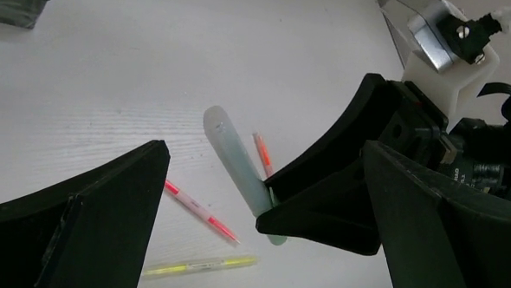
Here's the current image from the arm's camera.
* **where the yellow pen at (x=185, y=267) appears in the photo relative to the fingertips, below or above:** below
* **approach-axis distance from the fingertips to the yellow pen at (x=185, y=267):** 0.6 inches
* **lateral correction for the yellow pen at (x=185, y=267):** left
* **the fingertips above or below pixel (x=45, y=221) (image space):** above
